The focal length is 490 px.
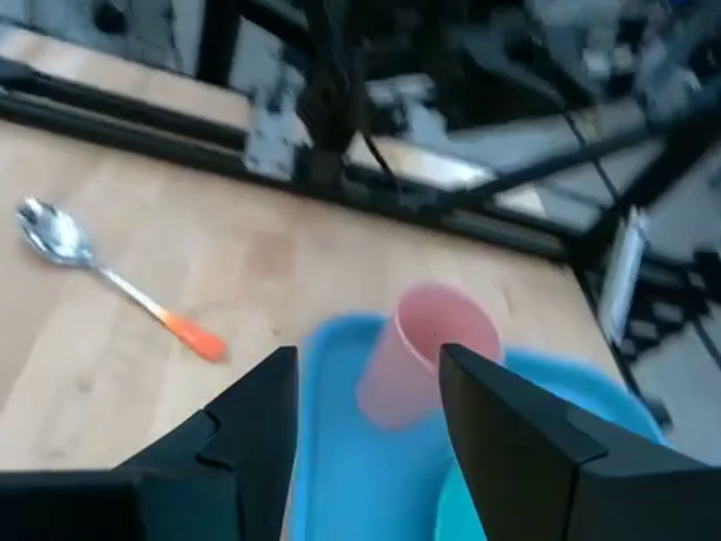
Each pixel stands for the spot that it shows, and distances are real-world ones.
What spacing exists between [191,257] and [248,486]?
0.39m

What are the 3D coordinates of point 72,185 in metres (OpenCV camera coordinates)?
(-0.269, -0.079, 0.432)

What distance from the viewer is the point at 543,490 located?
0.07m

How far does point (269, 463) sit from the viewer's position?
75 millimetres

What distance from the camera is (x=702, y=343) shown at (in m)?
2.06

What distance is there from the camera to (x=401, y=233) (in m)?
0.56

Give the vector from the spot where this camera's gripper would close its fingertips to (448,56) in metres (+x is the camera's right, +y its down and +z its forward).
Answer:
(0.049, -0.143, 0.174)

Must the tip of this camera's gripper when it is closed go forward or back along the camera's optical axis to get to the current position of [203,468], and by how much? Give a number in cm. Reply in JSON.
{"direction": "back", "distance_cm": 5.3}

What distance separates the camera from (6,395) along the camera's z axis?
29.8 cm

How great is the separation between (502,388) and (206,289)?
364 mm

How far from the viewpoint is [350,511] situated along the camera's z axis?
333mm

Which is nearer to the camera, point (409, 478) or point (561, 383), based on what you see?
point (409, 478)

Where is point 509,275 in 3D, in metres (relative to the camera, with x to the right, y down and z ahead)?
(0.171, 0.006, 0.579)

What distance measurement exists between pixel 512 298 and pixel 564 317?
6.4 centimetres

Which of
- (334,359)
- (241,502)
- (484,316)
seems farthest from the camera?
(334,359)

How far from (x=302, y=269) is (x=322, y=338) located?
0.309 feet

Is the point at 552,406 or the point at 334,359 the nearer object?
the point at 552,406

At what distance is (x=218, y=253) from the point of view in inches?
17.42

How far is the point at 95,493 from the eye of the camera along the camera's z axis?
3.4 cm

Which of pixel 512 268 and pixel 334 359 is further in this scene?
pixel 512 268

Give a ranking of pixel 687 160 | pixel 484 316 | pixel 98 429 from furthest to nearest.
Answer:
pixel 687 160
pixel 484 316
pixel 98 429

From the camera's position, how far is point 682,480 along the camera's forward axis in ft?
0.15

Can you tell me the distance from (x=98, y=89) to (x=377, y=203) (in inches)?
12.92

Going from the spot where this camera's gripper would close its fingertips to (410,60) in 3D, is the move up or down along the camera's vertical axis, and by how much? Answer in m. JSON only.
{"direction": "up", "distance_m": 0.149}

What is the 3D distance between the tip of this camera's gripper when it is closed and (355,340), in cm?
31.4

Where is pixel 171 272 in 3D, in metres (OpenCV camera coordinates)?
(-0.164, 0.002, 0.409)

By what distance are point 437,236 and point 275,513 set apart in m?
0.52
